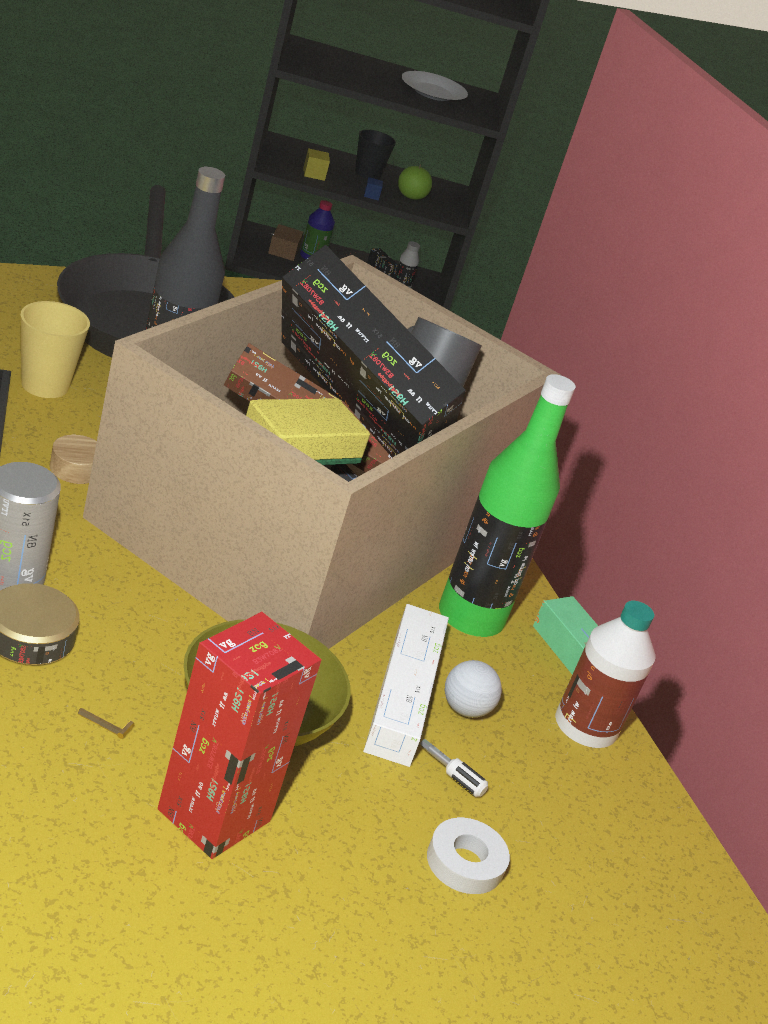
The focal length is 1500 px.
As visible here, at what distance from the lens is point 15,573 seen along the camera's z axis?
1441 mm

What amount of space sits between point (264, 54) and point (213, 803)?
4084mm

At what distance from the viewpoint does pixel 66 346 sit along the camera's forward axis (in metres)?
1.714

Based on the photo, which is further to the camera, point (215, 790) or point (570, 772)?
point (570, 772)

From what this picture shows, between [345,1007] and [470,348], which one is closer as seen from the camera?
[345,1007]

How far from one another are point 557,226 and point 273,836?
1226mm

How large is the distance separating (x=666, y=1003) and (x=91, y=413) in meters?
0.929

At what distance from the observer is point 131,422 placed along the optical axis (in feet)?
4.919

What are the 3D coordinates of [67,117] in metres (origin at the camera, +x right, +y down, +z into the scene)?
(-0.866, -1.080, 4.093)

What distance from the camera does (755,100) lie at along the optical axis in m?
6.006

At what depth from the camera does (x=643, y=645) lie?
4.772 ft

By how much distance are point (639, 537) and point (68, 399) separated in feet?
2.615

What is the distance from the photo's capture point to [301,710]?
4.046 feet

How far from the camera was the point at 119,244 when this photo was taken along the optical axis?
11.719 ft

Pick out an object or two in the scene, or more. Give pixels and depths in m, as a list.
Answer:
- can (36, 624): 1.389 m
- screwdriver (459, 771): 1.405 m

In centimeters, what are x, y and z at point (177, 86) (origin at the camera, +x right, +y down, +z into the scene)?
(-62.0, -127.7, 449.0)

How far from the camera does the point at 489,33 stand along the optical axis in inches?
227.86

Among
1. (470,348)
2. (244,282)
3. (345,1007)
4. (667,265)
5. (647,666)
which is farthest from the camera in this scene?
(244,282)
